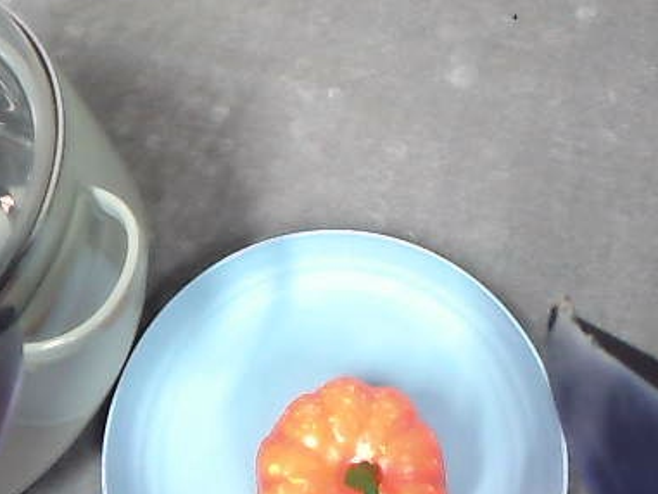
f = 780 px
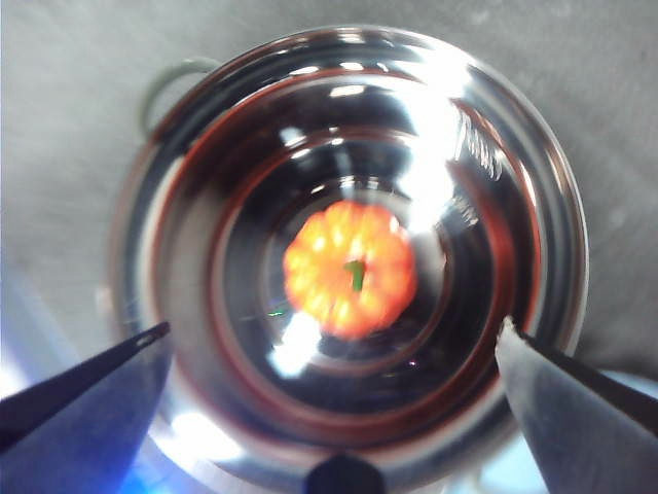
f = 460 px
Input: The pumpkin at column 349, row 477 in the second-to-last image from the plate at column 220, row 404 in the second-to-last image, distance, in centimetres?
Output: I get 9.5 centimetres.
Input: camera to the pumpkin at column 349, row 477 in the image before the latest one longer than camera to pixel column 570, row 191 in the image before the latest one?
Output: no
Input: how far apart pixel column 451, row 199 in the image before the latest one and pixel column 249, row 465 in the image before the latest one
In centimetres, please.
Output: Looks like 17.0 centimetres.
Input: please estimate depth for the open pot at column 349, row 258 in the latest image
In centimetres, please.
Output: It's 24.9 centimetres away.
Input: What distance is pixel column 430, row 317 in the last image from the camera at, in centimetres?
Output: That's 30.9 centimetres.
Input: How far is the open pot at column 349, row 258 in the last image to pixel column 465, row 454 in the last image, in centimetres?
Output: Roughly 10.7 centimetres in a straight line.
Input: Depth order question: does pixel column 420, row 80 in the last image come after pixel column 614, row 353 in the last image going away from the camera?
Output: no
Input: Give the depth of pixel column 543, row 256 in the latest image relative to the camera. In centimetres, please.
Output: Depth: 22.1 centimetres.
